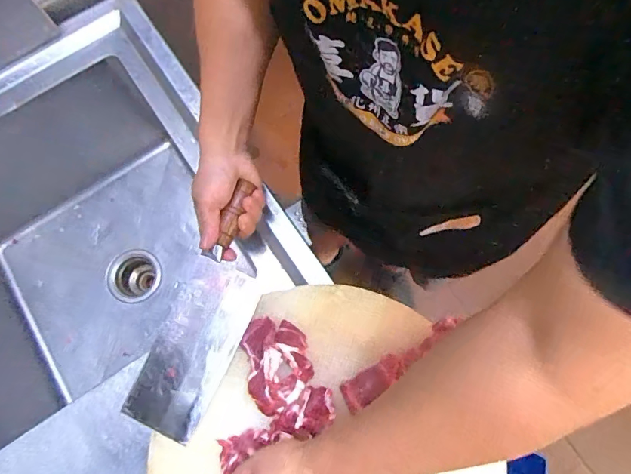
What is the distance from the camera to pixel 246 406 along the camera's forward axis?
1.656ft

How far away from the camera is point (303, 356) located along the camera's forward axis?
509 mm

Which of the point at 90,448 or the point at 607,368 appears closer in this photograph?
the point at 607,368

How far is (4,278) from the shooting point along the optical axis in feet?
2.92

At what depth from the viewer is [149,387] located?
50.7 centimetres

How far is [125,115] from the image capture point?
0.83m

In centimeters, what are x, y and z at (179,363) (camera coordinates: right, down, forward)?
(-16.0, 14.9, 51.5)

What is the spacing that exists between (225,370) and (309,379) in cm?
10.1

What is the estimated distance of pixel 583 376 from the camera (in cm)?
23.4

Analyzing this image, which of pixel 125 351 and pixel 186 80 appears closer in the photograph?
pixel 186 80

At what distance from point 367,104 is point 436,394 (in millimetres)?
221

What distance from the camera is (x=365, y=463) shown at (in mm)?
358

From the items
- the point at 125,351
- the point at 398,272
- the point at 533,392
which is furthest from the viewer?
the point at 398,272

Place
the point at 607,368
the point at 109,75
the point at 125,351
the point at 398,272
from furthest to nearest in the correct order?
the point at 398,272 → the point at 125,351 → the point at 109,75 → the point at 607,368

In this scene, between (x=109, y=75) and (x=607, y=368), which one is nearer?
(x=607, y=368)

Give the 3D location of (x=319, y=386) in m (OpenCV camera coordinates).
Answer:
(0.005, 0.172, 0.502)

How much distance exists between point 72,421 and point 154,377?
0.14 m

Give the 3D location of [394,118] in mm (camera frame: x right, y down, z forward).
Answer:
(56, -84, 313)

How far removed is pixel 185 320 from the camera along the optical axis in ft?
1.71

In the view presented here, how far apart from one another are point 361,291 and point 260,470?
21.9cm

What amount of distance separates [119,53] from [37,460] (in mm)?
602

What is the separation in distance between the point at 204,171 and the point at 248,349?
21.8 centimetres

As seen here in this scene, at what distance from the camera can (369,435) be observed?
0.36 metres
